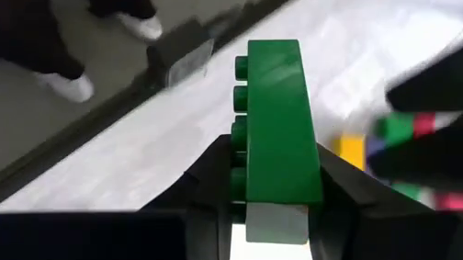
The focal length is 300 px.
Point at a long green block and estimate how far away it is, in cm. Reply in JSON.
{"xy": [283, 178], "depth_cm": 7.6}
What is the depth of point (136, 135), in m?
0.26
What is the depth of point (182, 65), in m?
0.23
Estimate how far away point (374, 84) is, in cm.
31.3
